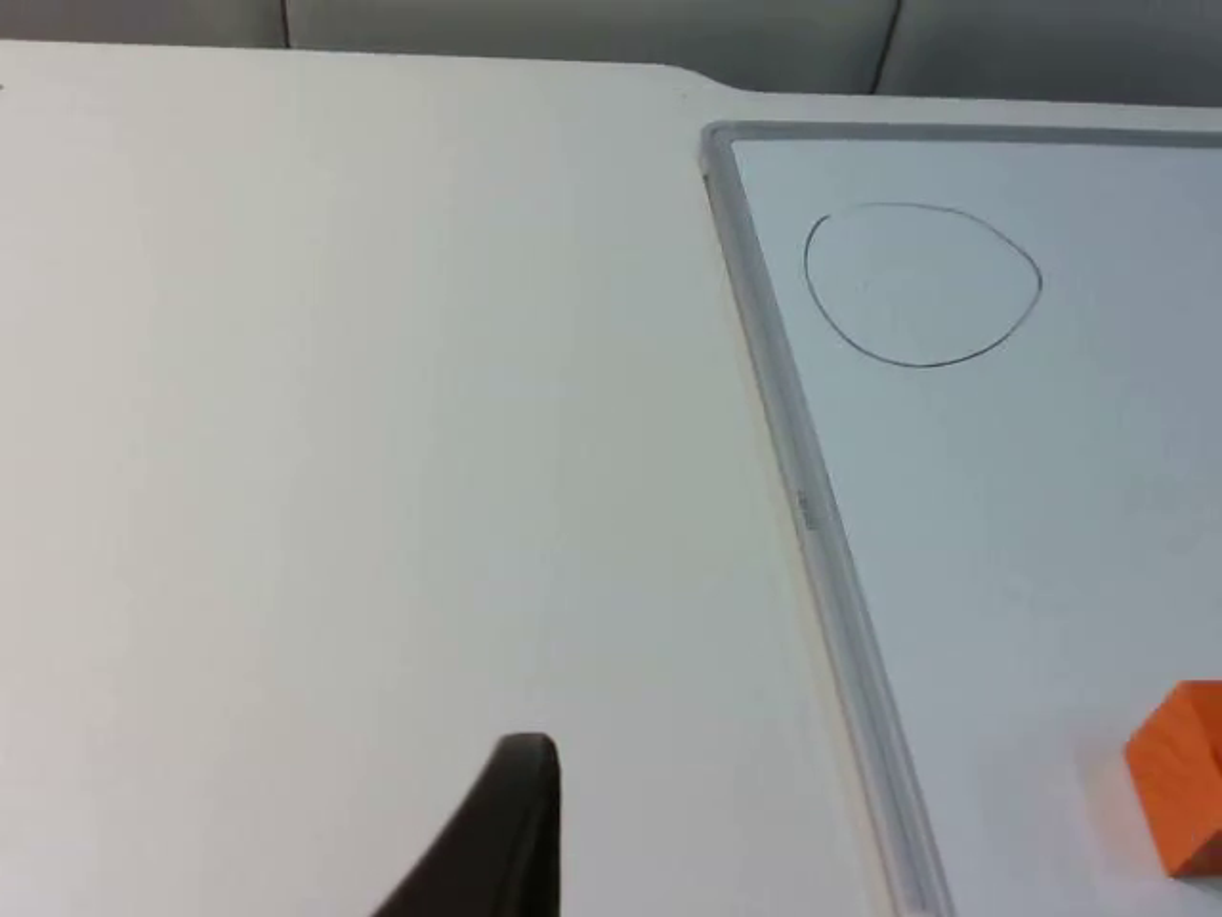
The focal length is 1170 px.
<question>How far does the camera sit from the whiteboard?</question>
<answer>The depth is 22.5 in.</answer>
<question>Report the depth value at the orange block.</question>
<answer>Its depth is about 15.8 in.</answer>
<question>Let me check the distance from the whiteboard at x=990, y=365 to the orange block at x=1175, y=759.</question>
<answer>About 8.9 in, straight-line.</answer>
